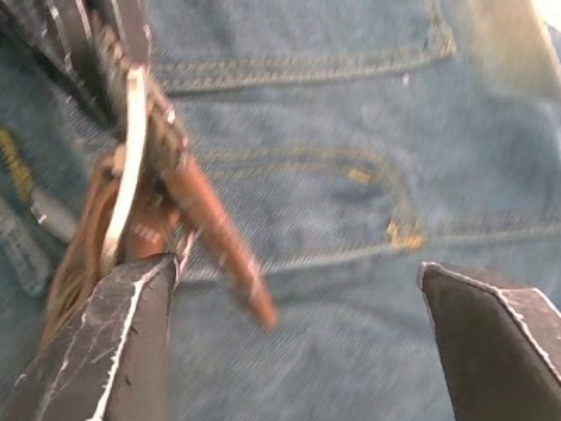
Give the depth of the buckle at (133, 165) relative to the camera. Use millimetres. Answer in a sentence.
The image puts the buckle at (133, 165) at a depth of 107 millimeters.
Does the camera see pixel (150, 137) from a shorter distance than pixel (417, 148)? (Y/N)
Y
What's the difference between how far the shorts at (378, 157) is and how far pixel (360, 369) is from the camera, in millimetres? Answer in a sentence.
From the camera, the shorts at (378, 157) are more distant than pixel (360, 369) by 35 millimeters.
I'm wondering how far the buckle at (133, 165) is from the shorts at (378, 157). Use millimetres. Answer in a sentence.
The distance of the shorts at (378, 157) from the buckle at (133, 165) is about 132 millimeters.
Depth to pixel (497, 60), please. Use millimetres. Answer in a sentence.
The estimated depth of pixel (497, 60) from the camera is 265 millimeters.
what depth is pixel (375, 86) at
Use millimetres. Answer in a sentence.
From the lens, pixel (375, 86) is about 237 millimeters away.
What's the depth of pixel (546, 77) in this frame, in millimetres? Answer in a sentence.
Seen from the camera, pixel (546, 77) lies at a depth of 261 millimeters.
